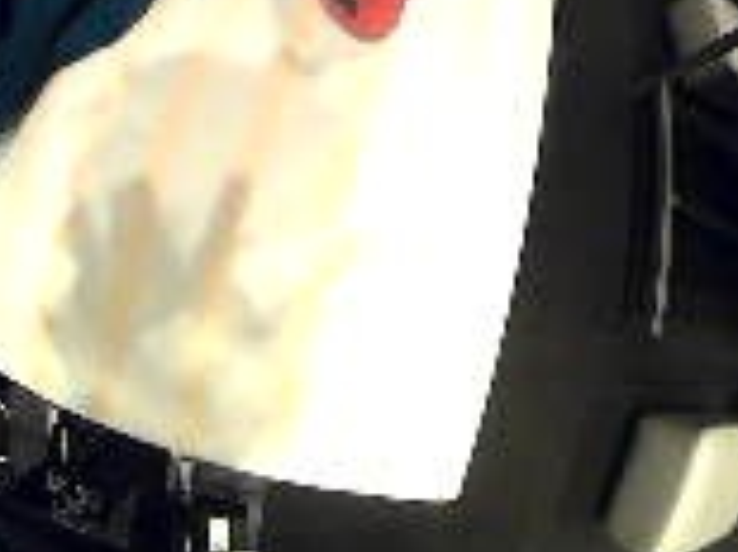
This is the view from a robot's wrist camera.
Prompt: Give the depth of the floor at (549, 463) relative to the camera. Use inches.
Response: Approximately 38.9 inches.

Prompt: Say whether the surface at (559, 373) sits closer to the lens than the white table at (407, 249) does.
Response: no

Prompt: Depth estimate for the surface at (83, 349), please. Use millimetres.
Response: About 217 millimetres from the camera.

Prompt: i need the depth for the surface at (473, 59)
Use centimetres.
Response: Close to 25.8 centimetres.

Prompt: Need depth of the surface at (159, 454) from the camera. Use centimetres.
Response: 48.2 centimetres.

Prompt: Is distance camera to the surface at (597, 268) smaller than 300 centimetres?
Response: yes

